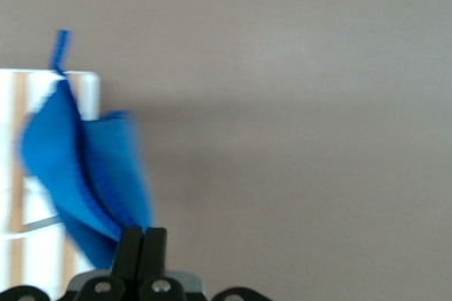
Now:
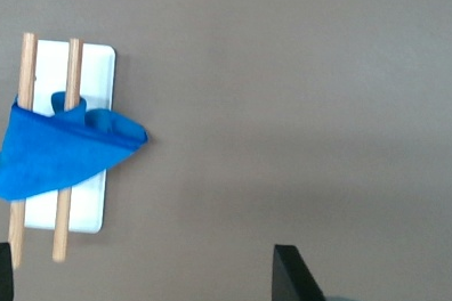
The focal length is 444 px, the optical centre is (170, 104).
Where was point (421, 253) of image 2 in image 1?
[405, 258]
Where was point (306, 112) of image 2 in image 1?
[300, 131]
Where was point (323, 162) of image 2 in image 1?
[318, 182]
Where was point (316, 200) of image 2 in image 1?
[314, 222]
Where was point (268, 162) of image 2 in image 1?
[267, 189]
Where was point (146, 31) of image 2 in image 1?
[128, 52]
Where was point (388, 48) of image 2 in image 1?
[370, 60]
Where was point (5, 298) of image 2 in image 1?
on the gripper
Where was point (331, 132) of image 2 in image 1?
[324, 150]
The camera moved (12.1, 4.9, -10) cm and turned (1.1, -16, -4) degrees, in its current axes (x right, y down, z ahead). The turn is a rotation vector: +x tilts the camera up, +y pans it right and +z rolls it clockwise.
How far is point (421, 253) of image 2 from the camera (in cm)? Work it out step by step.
Match in image 1: (405, 258)
Lens distortion: small
With the camera's turn undone = (405, 258) rotated by (-1.1, 16, 4) degrees = (584, 328)
Parallax in x = 584 - 421 = 163 px
Pixels from centre = 584 - 170 = 414 px
Depth = (focal length * move right - pixels from centre * move ahead) / parallax = (444 * 12.1 - 414 * (-10)) / 163 = (5372.4 - (-4140)) / 163 = 9512.4 / 163 = 58.4 cm
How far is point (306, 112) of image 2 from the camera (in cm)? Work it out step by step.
Match in image 1: (300, 131)
Lens distortion: small
With the camera's turn undone = (300, 131) rotated by (-1.1, 16, 4) degrees = (448, 159)
Parallax in x = 448 - 306 = 142 px
Pixels from centre = 448 - 170 = 278 px
Depth = (focal length * move right - pixels from centre * move ahead) / parallax = (444 * 12.1 - 278 * (-10)) / 142 = (5372.4 - (-2780)) / 142 = 8152.4 / 142 = 57.4 cm
